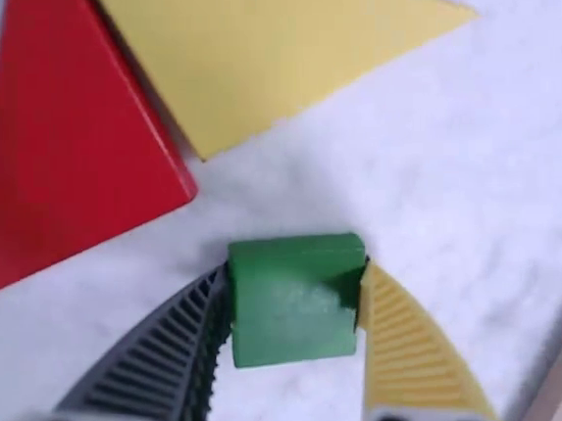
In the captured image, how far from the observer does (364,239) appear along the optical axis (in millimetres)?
123

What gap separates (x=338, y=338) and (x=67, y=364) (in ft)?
0.271

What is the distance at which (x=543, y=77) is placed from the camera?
0.108 metres

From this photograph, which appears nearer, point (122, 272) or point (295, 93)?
point (295, 93)

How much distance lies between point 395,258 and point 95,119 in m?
0.085

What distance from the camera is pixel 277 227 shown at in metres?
0.120

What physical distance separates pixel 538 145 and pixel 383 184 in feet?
0.131

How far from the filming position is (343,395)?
5.59 inches

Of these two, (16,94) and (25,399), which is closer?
(16,94)

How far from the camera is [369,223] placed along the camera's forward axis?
12.1 cm

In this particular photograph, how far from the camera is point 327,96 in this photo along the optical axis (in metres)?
0.099

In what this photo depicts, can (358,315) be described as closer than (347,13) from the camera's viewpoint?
No

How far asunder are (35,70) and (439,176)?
3.91 inches

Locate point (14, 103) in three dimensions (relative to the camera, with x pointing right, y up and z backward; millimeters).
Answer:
(-59, 24, -97)

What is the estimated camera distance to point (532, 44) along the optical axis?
10.5 cm

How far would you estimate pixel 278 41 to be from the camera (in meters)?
0.094

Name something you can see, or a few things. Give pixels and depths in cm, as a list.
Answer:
- red triangle [70,139]: 10.0 cm

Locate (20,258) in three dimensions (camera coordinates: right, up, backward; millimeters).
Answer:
(-66, -12, -111)
